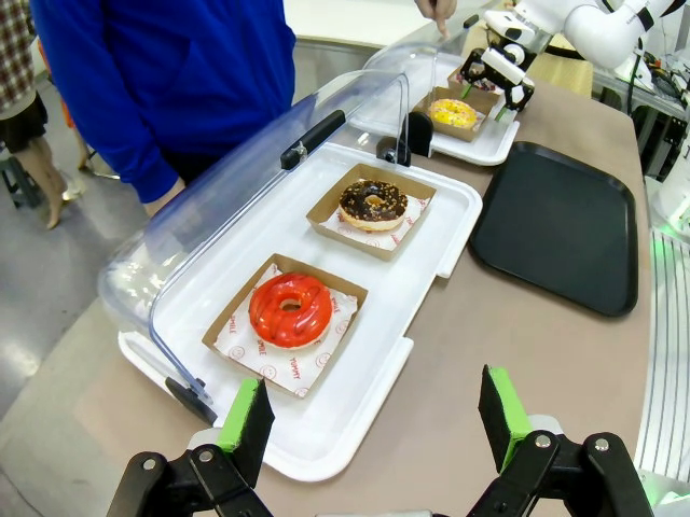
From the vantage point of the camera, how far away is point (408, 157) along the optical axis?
576mm

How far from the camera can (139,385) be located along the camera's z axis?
1.316 ft

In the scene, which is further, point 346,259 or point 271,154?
point 346,259

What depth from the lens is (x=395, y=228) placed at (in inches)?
20.64

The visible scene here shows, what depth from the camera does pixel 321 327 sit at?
16.23 inches

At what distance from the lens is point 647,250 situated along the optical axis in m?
0.50

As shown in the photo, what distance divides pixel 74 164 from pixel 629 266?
3.31 metres

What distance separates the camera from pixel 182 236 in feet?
0.93

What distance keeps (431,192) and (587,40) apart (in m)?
0.39

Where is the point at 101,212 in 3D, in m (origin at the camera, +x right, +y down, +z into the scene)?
(-1.509, -0.321, 2.093)

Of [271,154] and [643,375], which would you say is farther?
[643,375]

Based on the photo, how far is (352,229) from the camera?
1.723 feet

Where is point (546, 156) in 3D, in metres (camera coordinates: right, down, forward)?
(0.381, -0.204, 0.655)

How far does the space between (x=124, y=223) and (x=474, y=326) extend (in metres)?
2.14

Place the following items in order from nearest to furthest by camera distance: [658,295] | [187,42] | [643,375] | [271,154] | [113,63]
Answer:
[271,154]
[643,375]
[113,63]
[187,42]
[658,295]

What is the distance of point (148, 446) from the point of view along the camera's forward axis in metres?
0.35

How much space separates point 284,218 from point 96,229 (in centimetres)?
200.5

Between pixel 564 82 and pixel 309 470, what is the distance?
6.007 ft

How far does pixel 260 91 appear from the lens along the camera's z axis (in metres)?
0.66

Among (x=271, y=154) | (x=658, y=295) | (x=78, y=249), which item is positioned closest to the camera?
(x=271, y=154)

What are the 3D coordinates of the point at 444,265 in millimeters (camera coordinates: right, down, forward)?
(122, 1, 466)

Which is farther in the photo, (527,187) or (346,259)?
(527,187)

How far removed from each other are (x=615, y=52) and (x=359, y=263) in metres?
0.55
